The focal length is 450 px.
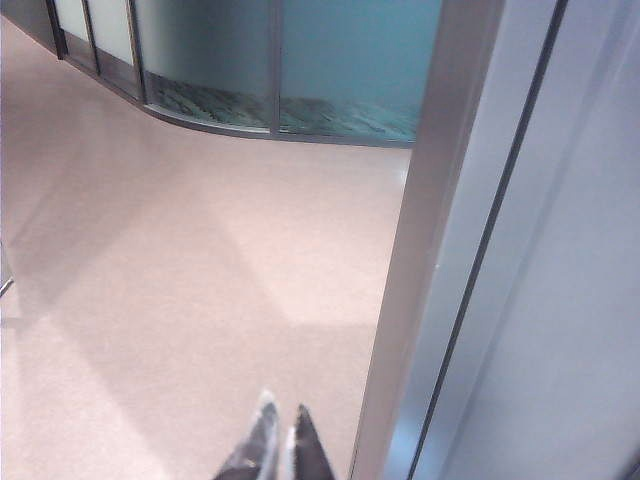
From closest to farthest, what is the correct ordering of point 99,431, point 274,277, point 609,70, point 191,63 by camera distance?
point 609,70 < point 99,431 < point 274,277 < point 191,63

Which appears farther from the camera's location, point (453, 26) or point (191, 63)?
point (191, 63)

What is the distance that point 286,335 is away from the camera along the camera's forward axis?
132.7 cm

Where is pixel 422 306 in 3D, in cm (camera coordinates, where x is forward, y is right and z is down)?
(27.2, 5.6, 3.9)

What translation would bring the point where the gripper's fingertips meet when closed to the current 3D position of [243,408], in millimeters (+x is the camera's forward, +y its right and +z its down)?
(1019, -199, 372)

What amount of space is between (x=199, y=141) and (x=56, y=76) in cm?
148.0

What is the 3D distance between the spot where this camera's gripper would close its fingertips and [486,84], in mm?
170

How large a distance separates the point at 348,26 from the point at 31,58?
102.71 inches

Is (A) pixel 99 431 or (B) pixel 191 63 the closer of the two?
(A) pixel 99 431

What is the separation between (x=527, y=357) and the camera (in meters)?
0.299

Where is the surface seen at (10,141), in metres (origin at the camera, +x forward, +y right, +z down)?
(2.252, -1.574, -0.494)

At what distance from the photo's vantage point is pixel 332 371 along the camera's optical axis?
48.44 inches

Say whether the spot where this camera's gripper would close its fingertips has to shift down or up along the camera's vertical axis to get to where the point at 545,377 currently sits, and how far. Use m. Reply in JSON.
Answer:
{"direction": "down", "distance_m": 0.055}

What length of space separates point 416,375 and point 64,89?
335.1cm

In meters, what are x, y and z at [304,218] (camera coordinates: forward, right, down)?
(1.887, -0.100, -0.095)

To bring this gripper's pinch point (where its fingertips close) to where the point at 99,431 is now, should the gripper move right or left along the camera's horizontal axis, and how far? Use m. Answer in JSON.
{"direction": "left", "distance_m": 0.508}

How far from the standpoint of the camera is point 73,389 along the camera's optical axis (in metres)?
1.115

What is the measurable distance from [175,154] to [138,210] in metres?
0.569

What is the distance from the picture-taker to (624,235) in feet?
0.824

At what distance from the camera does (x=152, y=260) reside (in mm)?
1563

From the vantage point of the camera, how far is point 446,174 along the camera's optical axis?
0.239 meters

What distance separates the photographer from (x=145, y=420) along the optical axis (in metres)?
1.065

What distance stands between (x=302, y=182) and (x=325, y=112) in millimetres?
635

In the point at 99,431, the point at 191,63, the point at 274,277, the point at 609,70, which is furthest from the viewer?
the point at 191,63

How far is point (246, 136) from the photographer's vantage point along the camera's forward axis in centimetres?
256.7

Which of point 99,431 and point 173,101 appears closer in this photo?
point 99,431

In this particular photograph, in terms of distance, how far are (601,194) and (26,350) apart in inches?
54.32
